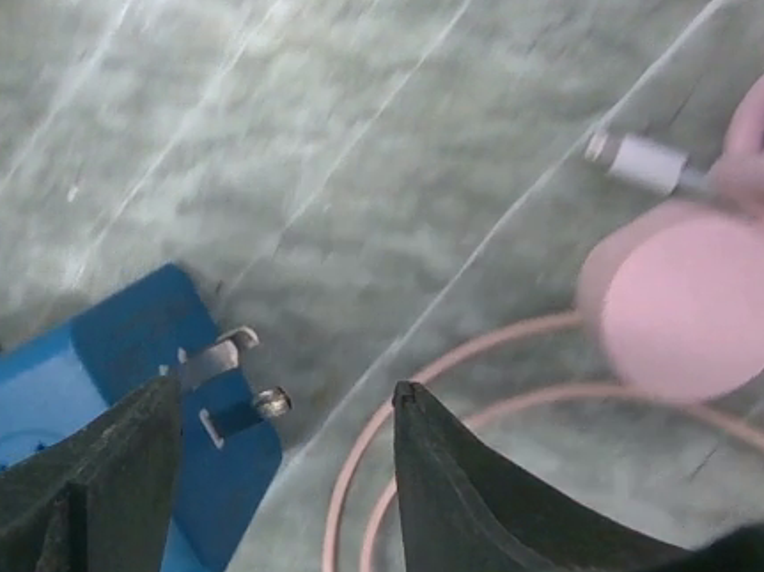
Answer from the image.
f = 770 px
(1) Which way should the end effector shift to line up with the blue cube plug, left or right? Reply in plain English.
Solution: That's left.
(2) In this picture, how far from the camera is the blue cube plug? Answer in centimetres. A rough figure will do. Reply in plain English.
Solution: About 15 cm from the camera.
